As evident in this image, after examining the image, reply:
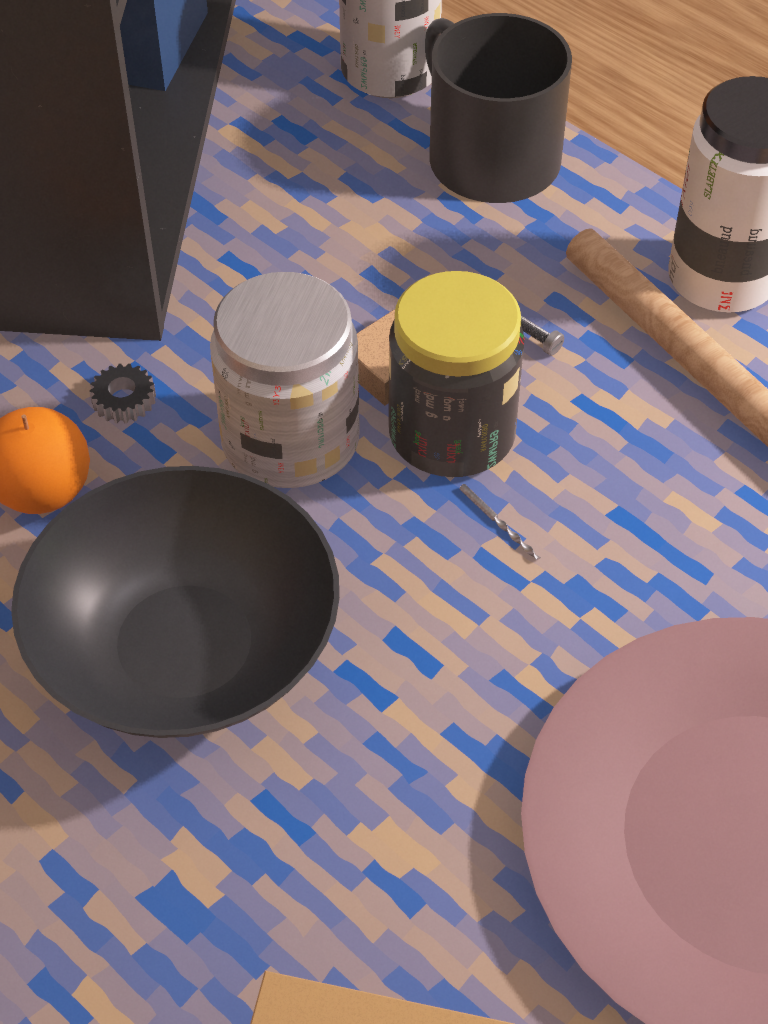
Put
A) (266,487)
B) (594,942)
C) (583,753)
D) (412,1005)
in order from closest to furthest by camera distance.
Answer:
(412,1005) < (594,942) < (583,753) < (266,487)

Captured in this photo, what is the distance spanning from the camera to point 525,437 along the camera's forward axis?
1.024 m

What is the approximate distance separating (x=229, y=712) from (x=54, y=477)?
172 mm

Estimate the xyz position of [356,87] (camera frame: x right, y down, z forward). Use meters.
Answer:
(-0.019, -0.299, 1.211)

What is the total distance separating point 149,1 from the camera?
45.00 inches

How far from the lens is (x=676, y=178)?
2167 mm

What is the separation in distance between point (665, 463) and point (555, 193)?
0.239 meters

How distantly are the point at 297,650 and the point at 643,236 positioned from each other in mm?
400

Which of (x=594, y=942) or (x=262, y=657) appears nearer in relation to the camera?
(x=594, y=942)

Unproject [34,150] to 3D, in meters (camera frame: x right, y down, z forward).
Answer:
(-0.195, -0.201, 0.956)

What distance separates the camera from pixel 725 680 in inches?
35.79

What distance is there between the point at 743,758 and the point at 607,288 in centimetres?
33.2

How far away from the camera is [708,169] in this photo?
1.003 m

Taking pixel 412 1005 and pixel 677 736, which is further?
pixel 677 736

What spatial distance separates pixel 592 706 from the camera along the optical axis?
893mm

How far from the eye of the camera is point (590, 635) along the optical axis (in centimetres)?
93.8

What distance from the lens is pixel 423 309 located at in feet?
3.103
